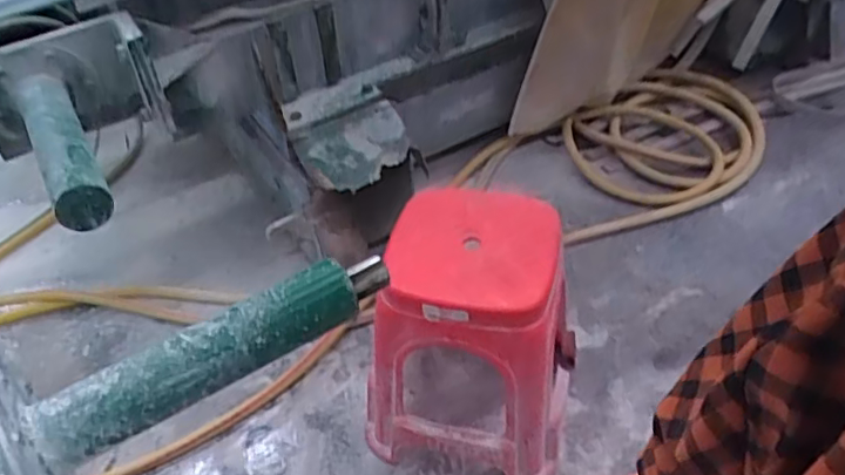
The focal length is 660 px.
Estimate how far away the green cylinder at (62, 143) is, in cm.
111.1
